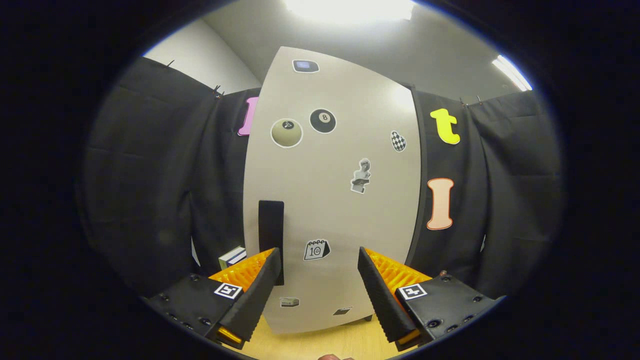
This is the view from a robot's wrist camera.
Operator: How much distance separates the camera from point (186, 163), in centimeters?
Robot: roughly 71.4cm
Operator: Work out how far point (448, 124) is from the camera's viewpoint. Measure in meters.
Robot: roughly 0.703m
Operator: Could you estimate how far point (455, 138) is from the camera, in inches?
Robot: roughly 27.1in
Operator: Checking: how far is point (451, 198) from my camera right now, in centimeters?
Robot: roughly 66.9cm
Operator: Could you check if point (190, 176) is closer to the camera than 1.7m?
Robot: yes
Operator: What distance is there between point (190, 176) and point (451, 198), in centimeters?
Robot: roughly 148.1cm
